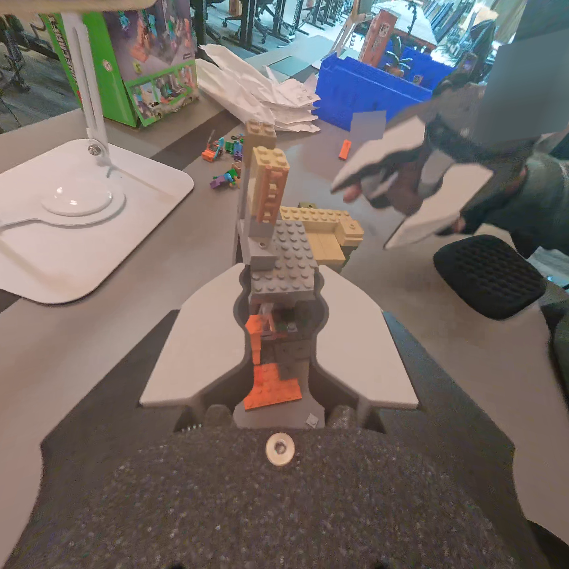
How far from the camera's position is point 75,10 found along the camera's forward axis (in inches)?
6.97

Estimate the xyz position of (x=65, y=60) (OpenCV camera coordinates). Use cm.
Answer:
(-29.0, -29.5, 31.5)

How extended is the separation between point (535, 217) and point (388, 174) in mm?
172

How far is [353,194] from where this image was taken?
244 mm

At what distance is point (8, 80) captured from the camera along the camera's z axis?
1492 mm

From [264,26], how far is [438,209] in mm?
5103

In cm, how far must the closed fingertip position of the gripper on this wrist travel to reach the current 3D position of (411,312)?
22.1

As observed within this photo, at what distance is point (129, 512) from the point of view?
0.040m

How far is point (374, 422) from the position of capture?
0.061 meters

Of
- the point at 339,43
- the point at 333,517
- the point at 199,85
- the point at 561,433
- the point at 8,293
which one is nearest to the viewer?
the point at 333,517

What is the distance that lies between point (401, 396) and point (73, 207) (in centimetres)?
32.5

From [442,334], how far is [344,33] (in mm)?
1042

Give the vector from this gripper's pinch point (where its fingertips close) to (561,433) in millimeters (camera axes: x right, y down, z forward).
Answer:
(287, 163, 103)

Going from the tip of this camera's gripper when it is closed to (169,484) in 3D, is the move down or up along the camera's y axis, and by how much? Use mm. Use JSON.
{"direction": "down", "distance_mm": 46}

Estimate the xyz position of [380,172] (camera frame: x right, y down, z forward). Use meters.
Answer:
(0.093, -0.108, 0.230)

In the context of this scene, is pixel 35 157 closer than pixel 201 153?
Yes

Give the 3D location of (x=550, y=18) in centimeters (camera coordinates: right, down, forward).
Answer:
(15.1, -15.1, 13.6)

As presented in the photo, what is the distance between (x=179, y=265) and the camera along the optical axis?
0.250 metres

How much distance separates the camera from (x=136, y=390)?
63 millimetres

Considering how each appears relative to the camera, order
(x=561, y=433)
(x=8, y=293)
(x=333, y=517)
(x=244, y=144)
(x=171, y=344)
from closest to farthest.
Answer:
(x=333, y=517), (x=171, y=344), (x=244, y=144), (x=8, y=293), (x=561, y=433)

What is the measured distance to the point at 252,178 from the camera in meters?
0.124

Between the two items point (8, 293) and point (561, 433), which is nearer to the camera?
point (8, 293)

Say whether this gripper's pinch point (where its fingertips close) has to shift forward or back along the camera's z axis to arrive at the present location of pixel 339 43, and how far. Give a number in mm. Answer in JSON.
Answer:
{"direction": "forward", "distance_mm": 677}

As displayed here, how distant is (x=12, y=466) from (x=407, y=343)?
0.232 meters

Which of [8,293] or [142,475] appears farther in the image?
[8,293]

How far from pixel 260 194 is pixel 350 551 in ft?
0.401

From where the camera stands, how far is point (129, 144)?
1.127ft
